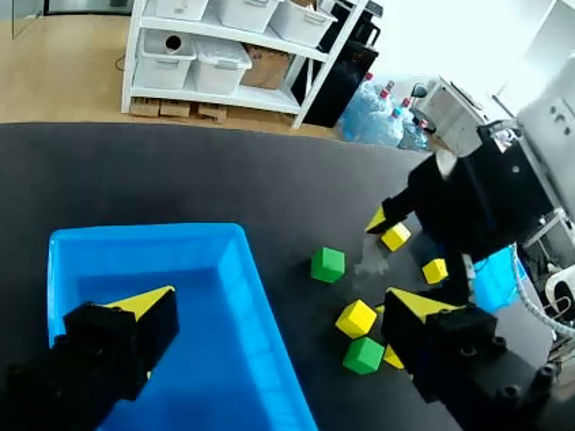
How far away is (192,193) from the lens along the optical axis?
34.2 centimetres

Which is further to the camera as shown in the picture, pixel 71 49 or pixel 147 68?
pixel 71 49

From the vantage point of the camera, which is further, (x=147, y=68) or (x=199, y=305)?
(x=147, y=68)

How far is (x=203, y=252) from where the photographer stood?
0.261 meters

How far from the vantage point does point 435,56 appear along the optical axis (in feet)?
7.276

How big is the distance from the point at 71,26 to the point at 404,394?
315.1cm

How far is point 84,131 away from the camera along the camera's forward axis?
1.039 ft

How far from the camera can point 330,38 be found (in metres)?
1.469

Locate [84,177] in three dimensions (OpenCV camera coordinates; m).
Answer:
(-0.246, -0.040, 0.283)

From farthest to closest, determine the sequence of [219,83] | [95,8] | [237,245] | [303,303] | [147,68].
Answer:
[95,8], [219,83], [147,68], [303,303], [237,245]

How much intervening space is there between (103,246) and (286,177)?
28.6 cm

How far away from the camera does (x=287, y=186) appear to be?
0.418 meters

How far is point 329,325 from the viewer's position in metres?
0.311

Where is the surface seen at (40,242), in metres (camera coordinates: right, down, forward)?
(-0.257, 0.037, 0.216)

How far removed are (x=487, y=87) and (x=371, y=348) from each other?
3.854 metres

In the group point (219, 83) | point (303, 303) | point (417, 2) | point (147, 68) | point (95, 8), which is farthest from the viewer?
point (95, 8)

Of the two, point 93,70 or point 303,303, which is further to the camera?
point 93,70

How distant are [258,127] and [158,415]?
65.93 inches

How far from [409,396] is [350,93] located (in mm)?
1883

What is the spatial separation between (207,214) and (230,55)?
1.357 m

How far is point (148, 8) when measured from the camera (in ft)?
3.313

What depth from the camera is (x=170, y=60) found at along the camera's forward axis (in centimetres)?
119.3

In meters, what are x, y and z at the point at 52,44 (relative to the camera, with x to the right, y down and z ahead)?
(-1.895, -1.315, 1.386)
